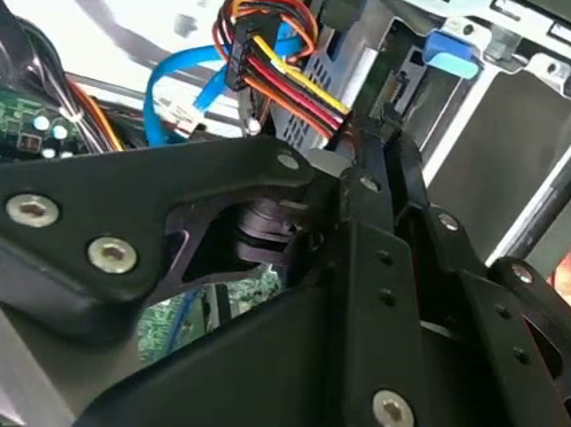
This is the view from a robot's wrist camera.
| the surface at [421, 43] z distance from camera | 0.160 meters. |
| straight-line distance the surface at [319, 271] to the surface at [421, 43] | 0.096 meters. |
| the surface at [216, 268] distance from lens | 0.112 meters. |
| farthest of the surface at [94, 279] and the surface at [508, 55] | The surface at [508, 55]. |
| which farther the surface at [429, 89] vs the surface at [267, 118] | The surface at [267, 118]. |
